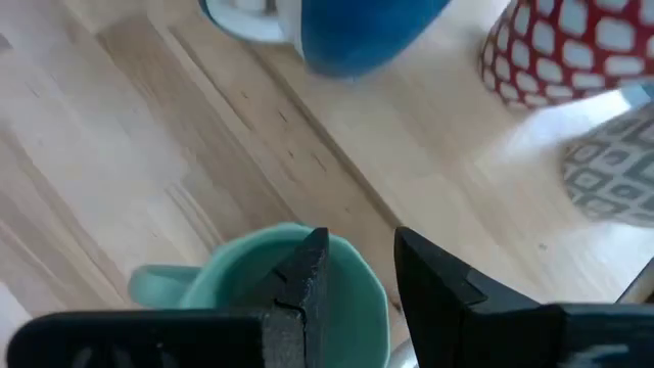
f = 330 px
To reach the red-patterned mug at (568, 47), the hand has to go right.
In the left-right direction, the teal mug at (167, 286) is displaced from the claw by 83 millimetres to the left.
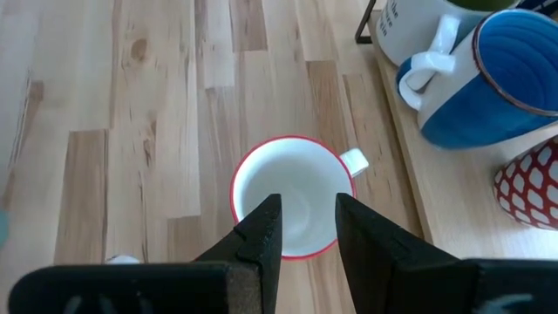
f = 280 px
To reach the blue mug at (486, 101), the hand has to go right.
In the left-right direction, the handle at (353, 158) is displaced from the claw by 41 millimetres to the right.
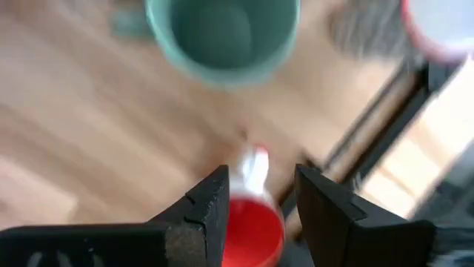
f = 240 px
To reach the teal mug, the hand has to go left.
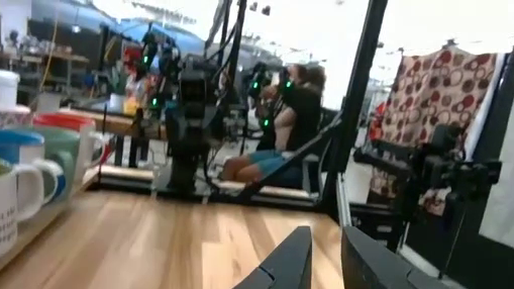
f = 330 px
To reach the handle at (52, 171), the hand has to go left.
